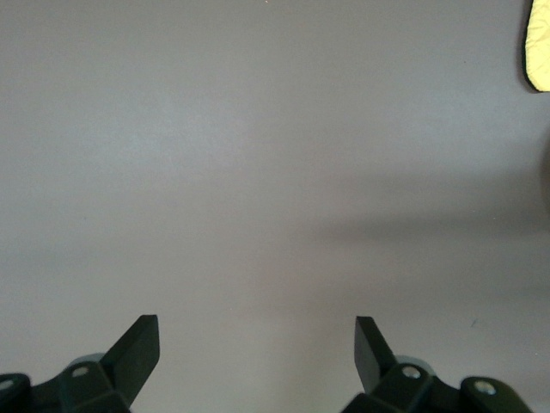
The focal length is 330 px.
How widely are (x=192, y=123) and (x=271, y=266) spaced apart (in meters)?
0.289

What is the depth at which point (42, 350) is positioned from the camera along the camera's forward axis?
652 mm

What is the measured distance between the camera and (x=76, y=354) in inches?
25.69

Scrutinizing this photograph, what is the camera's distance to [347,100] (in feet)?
1.848

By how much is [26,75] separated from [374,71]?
59.0 centimetres

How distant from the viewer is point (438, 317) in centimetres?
62.9

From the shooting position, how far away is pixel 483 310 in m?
0.625

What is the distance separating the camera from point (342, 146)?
0.576 meters

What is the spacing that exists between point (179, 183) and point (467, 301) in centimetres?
57.7

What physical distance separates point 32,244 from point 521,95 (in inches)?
35.77

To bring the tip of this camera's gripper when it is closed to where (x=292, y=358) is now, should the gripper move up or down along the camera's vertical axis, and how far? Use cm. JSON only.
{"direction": "down", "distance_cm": 22.6}

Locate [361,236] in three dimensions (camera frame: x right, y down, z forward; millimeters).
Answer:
(151, 47, 603)

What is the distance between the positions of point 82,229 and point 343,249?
0.479 meters

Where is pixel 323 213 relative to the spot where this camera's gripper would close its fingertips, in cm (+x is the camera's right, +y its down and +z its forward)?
(9.2, -5.6, 43.3)

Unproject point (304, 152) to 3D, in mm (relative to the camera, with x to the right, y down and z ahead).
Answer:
(47, -100, 579)

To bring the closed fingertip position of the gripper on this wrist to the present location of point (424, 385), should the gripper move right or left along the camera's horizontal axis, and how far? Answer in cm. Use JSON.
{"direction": "right", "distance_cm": 5.4}

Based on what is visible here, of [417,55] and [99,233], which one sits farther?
[99,233]

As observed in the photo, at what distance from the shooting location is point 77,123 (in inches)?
22.67

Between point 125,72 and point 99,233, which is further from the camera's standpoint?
point 99,233

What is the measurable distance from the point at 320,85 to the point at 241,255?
12.89 inches

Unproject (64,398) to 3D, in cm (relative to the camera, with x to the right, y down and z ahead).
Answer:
(-6.1, 5.4, 9.5)

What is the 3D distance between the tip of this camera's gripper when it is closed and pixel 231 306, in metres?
0.487

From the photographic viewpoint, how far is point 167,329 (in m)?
0.641

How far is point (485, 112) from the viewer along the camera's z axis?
1.850ft
